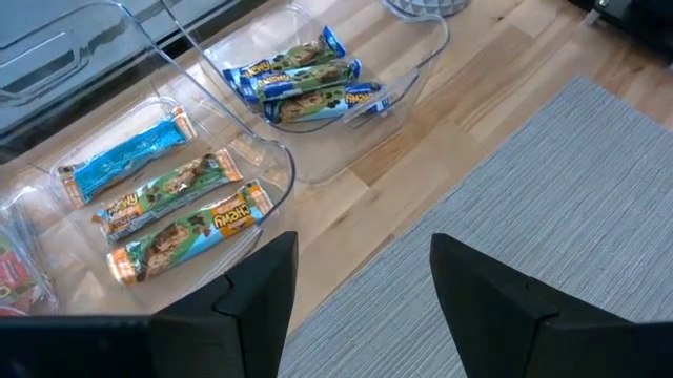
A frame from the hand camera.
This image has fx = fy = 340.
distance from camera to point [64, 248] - 30.7 centimetres
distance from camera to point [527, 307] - 6.4 centimetres
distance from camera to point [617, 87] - 38.3 centimetres
